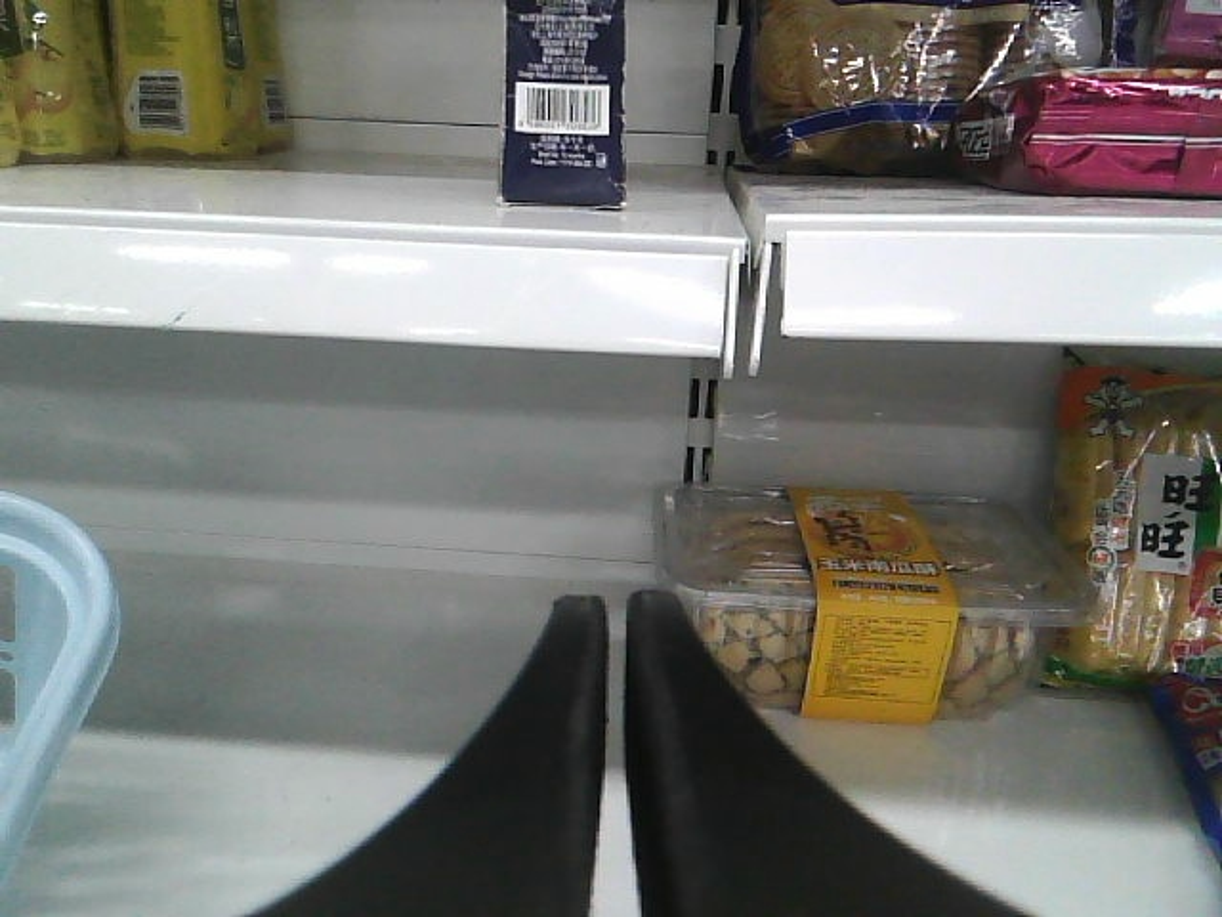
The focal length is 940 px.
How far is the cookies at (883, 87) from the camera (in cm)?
46.0
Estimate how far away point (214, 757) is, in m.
0.504
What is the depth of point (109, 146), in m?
0.464
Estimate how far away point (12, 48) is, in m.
0.417
